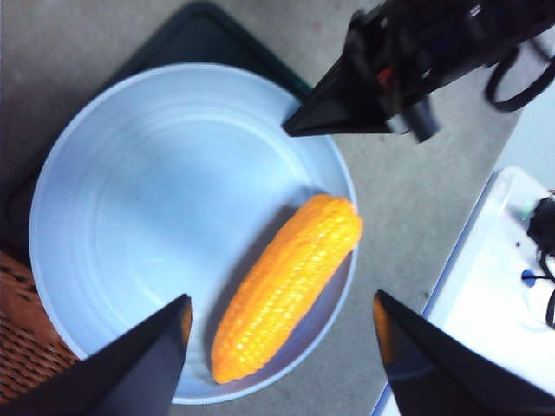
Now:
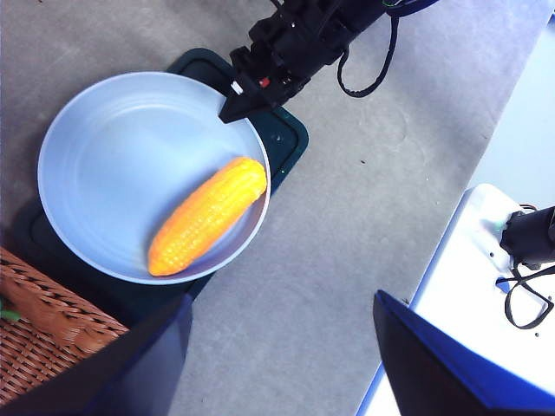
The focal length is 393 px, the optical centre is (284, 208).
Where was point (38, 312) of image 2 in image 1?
[15, 306]
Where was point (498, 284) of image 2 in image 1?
[525, 280]
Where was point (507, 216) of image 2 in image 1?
[535, 202]
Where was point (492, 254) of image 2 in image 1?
[518, 244]
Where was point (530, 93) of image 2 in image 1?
out of view
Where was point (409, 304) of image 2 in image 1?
[429, 298]
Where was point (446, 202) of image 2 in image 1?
[471, 186]
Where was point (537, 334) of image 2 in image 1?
out of view
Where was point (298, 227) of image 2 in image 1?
hidden
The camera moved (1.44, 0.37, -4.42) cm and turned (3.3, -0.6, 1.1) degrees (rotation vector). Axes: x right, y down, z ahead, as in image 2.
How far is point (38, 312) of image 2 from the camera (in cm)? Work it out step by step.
Match in image 1: (15, 306)
Lens distortion: small
Corrected for the turn = (15, 306) rotated by (-3.3, 0.6, -1.1) degrees = (19, 335)
Parallax in y = 335 - 312 = 23 px
Pixels from centre = 335 - 208 = 127 px
Depth = (focal length * move down - pixels from centre * move ahead) / parallax = (393 * 0.37 - 127 * (-4.42)) / 23 = (145.41 - (-561.34)) / 23 = 706.75 / 23 = 30.7 cm
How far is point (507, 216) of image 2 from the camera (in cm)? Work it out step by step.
Match in image 1: (535, 202)
Lens distortion: small
Corrected for the turn = (535, 202) rotated by (-3.3, 0.6, -1.1) degrees = (541, 220)
Parallax in x = 541 - 507 = 34 px
Pixels from centre = 541 - 284 = 257 px
Depth = (focal length * move right - pixels from centre * move ahead) / parallax = (393 * 1.44 - 257 * (-4.42)) / 34 = (565.92 - (-1135.94)) / 34 = 1701.86 / 34 = 50.1 cm
